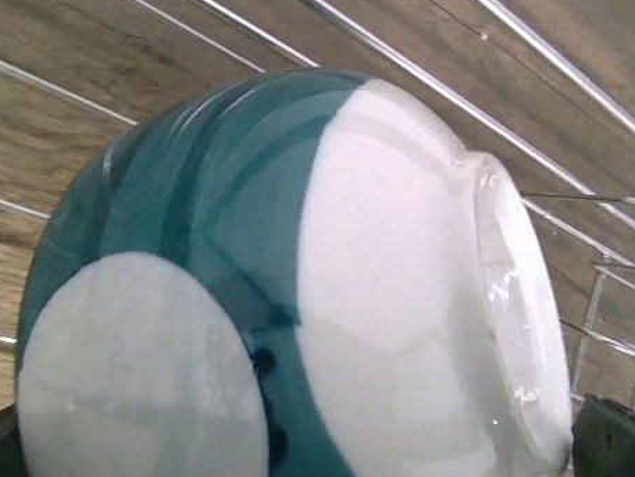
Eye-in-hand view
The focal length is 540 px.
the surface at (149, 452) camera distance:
3 in
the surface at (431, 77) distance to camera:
9 in
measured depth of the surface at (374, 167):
3 in
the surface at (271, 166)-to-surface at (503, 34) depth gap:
7 in
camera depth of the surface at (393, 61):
9 in
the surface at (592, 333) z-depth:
12 in
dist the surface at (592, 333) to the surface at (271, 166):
11 in
